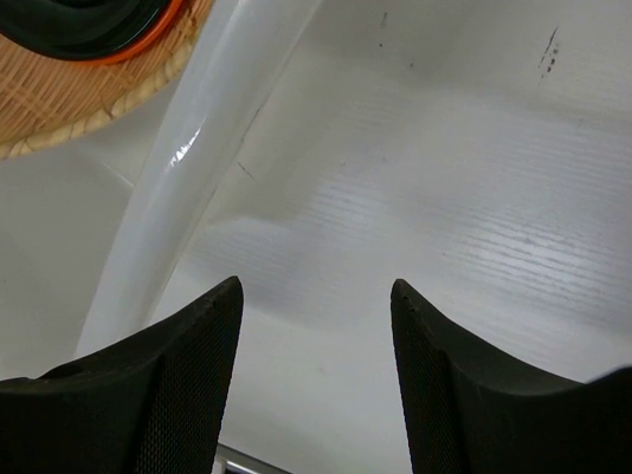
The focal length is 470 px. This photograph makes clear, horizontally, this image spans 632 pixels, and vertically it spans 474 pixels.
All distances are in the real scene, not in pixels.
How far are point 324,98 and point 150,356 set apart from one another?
17.2cm

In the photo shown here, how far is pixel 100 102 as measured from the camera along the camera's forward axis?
8.97 inches

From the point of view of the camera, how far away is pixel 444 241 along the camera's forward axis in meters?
0.240

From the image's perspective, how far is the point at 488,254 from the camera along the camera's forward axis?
0.769 ft

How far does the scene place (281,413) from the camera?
0.344m

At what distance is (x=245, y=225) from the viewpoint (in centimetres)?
27.9

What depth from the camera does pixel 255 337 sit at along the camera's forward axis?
0.318 m

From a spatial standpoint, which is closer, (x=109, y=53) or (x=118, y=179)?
(x=109, y=53)

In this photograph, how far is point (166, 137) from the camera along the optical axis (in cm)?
11.7

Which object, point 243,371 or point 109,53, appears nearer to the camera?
point 109,53

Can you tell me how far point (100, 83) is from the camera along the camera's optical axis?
232mm

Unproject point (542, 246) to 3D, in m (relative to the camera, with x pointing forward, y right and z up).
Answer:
(0.223, 0.111, -0.005)

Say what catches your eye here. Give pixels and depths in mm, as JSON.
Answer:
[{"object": "basket tray", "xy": [15, 90], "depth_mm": 241}]

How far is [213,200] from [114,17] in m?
0.109

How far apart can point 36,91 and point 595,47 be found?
264 mm

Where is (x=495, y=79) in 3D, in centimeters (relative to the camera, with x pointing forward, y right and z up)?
(19.8, 7.8, 6.9)

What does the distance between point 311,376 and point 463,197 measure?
0.536 ft

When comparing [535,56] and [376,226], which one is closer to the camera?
[535,56]
